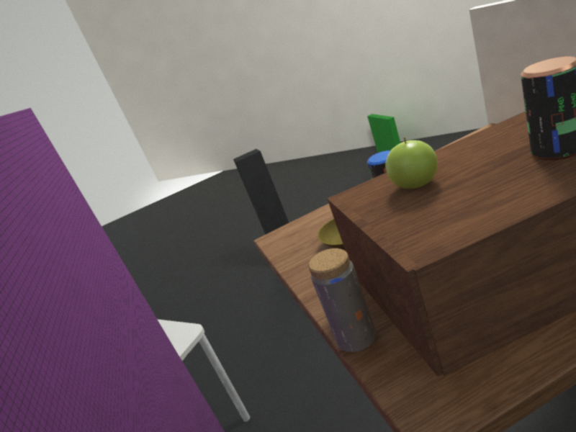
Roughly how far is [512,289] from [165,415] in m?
0.600

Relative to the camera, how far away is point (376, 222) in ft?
2.000

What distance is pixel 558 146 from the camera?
576 millimetres

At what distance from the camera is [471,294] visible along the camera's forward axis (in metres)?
0.513

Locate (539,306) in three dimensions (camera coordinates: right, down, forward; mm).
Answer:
(316, 114, 547)

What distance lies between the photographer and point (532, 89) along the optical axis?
56.2 centimetres

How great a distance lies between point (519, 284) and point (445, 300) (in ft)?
0.328

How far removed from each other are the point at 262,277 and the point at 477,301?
2132mm

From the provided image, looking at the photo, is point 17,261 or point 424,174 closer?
point 17,261

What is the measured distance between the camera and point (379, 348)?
2.059ft

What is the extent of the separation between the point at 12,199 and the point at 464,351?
0.605 m

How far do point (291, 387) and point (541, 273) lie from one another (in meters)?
1.403

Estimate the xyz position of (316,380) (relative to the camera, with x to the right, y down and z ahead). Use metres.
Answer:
(0.114, 0.657, 1.737)

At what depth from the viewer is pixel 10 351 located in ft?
1.282

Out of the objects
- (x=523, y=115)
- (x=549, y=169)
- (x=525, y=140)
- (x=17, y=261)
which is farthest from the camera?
(x=523, y=115)

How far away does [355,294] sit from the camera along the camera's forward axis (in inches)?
23.54

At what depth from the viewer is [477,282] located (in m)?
0.510

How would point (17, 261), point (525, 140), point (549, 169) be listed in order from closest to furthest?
1. point (17, 261)
2. point (549, 169)
3. point (525, 140)

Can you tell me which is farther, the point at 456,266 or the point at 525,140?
the point at 525,140

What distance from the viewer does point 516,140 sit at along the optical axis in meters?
0.688

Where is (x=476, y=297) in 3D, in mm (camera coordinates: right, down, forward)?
(224, 96, 517)

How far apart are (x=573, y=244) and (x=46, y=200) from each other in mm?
749

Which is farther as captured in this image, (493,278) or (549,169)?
(549,169)
